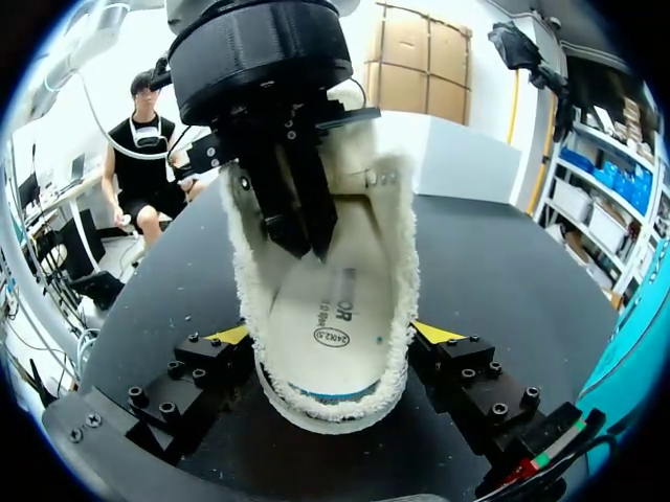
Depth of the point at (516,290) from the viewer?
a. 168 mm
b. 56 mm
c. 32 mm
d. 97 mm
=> a
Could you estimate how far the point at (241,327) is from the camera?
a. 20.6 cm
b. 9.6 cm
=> b
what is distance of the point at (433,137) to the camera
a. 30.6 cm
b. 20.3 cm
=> a
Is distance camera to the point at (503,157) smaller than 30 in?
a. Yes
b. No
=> a
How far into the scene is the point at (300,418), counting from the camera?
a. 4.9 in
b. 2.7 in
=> b
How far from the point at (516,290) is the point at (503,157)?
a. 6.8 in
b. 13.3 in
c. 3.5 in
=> b
